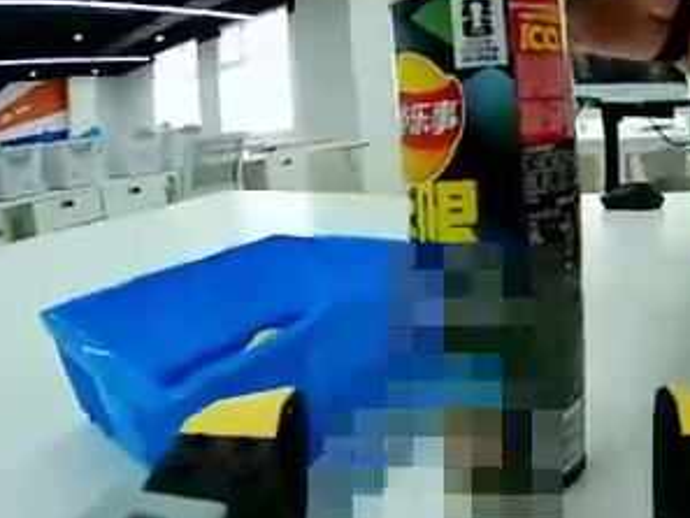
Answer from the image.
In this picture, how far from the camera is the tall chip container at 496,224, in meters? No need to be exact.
Approximately 0.15m
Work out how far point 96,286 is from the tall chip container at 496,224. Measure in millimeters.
Approximately 564mm
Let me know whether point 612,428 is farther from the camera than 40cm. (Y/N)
N
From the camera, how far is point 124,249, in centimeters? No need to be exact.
Approximately 76cm
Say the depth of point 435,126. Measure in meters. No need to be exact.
Approximately 0.15m
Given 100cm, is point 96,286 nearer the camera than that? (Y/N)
Y
